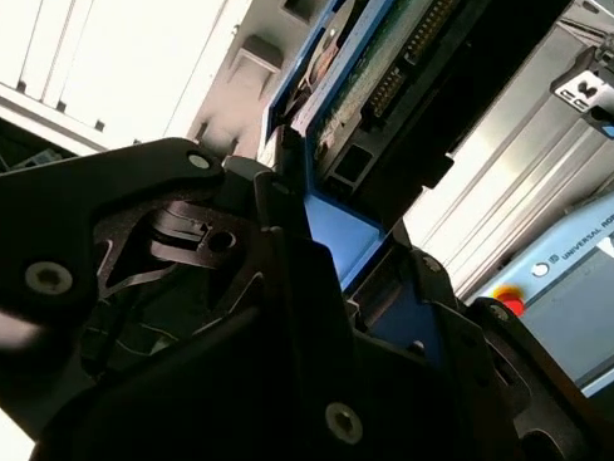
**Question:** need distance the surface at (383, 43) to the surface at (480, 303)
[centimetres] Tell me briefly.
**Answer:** It's about 7 centimetres.

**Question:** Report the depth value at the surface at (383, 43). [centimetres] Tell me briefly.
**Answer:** Approximately 14 centimetres.

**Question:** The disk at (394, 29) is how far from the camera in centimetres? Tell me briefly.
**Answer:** 13 centimetres, roughly.

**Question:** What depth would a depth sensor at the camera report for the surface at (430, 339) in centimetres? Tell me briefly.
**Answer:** 10 centimetres from the camera.

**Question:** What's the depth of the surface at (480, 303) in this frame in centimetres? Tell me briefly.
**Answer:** It's roughly 13 centimetres from the lens.

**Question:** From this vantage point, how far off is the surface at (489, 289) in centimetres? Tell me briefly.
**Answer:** Its depth is about 55 centimetres.

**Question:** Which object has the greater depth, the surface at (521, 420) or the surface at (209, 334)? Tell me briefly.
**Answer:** The surface at (521, 420), I'd say.

